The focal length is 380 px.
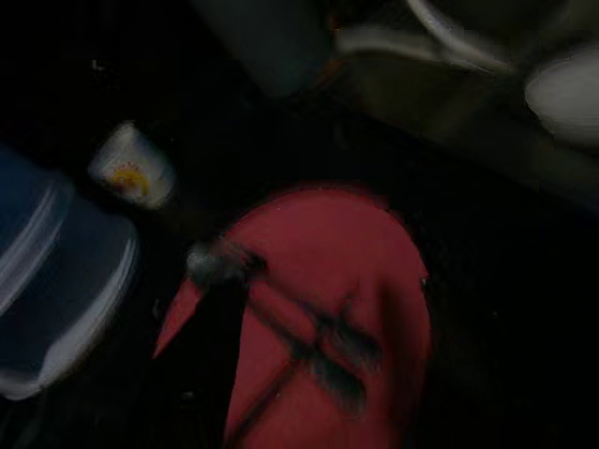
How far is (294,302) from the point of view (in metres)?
0.259

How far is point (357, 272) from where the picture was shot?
9.50 inches

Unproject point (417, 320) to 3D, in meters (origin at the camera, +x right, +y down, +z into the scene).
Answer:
(0.060, 0.050, 0.197)

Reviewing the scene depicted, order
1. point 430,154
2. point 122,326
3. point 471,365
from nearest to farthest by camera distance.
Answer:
point 471,365 → point 430,154 → point 122,326

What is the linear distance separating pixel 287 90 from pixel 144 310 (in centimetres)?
28.9

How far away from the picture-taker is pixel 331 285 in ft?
0.817

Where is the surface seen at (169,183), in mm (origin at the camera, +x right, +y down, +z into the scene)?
(-163, -49, 467)

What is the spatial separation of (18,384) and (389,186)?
1.317ft

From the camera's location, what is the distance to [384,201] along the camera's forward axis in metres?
0.264

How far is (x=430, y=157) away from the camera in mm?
262

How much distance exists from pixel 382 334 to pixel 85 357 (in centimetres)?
30.8

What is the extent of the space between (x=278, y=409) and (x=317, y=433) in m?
0.030

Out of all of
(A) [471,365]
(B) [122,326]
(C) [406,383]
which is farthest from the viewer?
(B) [122,326]

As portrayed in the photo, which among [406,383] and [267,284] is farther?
[267,284]

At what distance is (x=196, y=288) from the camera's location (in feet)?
1.049

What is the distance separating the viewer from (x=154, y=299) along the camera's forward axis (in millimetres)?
357

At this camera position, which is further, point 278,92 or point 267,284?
point 278,92

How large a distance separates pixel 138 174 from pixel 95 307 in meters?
0.158

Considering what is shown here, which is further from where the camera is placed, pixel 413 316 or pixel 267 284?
pixel 267 284

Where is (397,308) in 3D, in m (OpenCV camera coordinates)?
(0.052, 0.046, 0.209)

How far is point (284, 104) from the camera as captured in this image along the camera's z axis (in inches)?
16.92

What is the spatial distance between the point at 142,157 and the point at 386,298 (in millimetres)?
357

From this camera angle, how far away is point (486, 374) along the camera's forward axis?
71 millimetres
